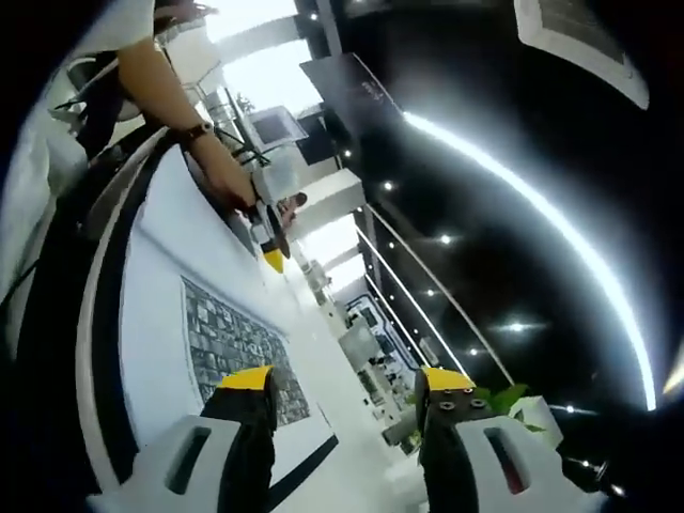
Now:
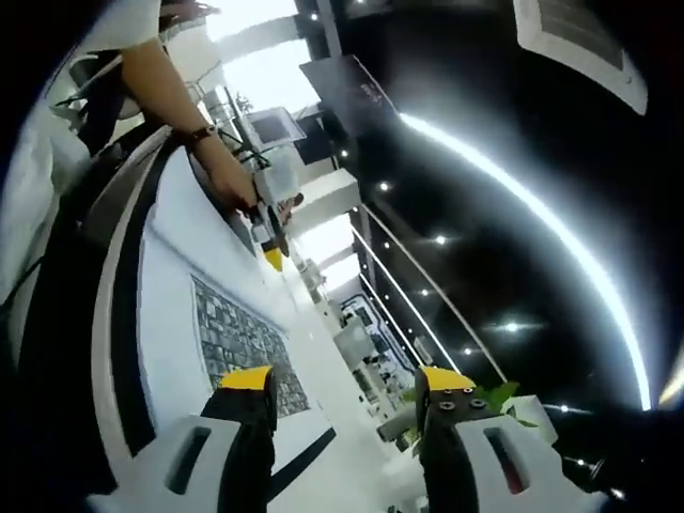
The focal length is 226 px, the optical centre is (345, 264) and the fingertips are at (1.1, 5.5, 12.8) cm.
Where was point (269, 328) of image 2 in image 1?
[269, 332]
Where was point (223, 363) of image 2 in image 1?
[215, 371]
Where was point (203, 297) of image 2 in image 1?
[194, 300]
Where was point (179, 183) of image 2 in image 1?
[172, 181]
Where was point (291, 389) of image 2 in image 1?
[291, 396]
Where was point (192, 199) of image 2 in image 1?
[188, 198]
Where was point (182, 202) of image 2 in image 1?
[176, 201]
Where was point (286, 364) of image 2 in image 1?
[287, 370]
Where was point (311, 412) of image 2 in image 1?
[312, 419]
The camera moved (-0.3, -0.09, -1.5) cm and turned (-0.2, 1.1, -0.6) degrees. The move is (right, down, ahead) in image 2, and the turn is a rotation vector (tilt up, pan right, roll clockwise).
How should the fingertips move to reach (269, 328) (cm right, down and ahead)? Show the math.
Match in image 1: (269, 332)
Lens distortion: small
With the camera's turn undone = (269, 332) rotated by (0.2, -1.1, 0.6) degrees = (264, 331)
Shift in x = 264 - 269 = -5 px, too small to triangulate
Depth by eye ~ 30.2 cm
Right of the camera ~ -10.9 cm
Down from the camera ~ 9.1 cm
From the fingertips = (right, down, depth) - fingertips = (-10.9, 9.1, 30.2) - (1.1, 5.5, 12.8) = (-12.0, 3.6, 17.4) cm
Between the fingers? no
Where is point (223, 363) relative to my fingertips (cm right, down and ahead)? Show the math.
Match in image 1: (215, 371)
Lens distortion: too large to triangulate
Depth by eye ~ 14.0 cm
Right of the camera ~ -9.2 cm
Down from the camera ~ 7.5 cm
From the fingertips = (right, down, depth) - fingertips = (-9.2, 7.5, 14.0) - (1.1, 5.5, 12.8) = (-10.3, 2.0, 1.2) cm
Between the fingers? no
